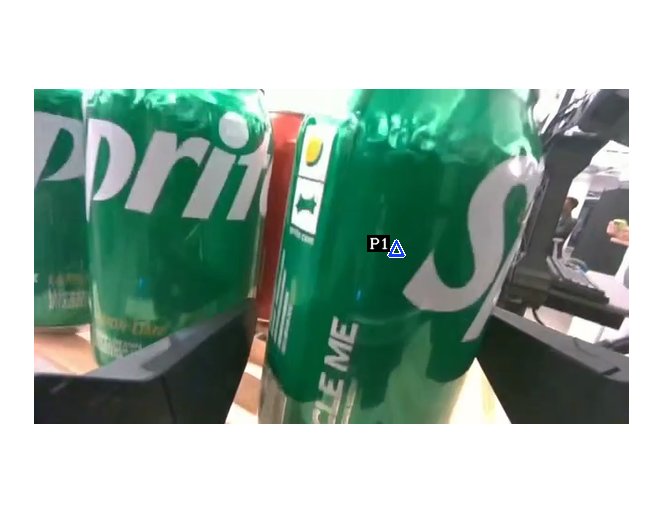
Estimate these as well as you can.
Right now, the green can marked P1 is 0.050 m from the gripper tips.
